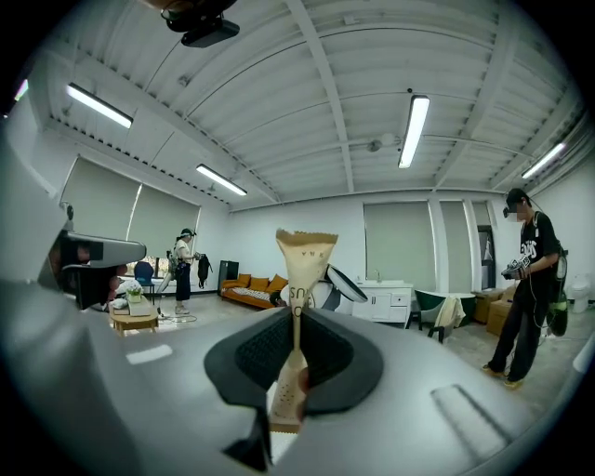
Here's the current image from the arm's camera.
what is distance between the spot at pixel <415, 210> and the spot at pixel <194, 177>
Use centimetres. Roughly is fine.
Roughly 498 centimetres in a straight line.

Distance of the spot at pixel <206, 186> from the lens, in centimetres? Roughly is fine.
About 316 centimetres from the camera.

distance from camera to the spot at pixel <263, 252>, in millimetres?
3648 millimetres from the camera.

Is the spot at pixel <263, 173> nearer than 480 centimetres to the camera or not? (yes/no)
yes

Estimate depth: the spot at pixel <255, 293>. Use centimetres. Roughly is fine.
Depth: 285 centimetres.

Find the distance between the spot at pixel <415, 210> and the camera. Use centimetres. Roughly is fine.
Roughly 246 centimetres.

